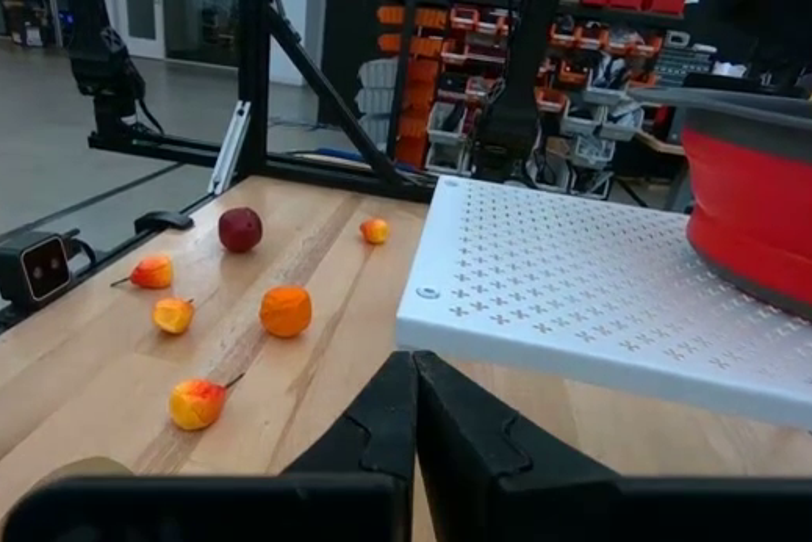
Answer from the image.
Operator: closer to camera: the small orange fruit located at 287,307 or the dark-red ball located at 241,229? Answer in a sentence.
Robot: Between the dark-red ball located at 241,229 and the small orange fruit located at 287,307, the nearer to the camera turns out to be the small orange fruit.
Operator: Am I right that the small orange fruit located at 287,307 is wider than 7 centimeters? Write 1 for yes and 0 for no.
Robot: 0
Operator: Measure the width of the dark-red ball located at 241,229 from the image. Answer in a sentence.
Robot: The physical width of the dark-red ball located at 241,229 comes out to 4.4 centimeters.
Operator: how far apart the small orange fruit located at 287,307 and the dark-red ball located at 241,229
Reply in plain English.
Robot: Straight-line distance, the small orange fruit located at 287,307 to the dark-red ball located at 241,229: 16.6 centimeters.
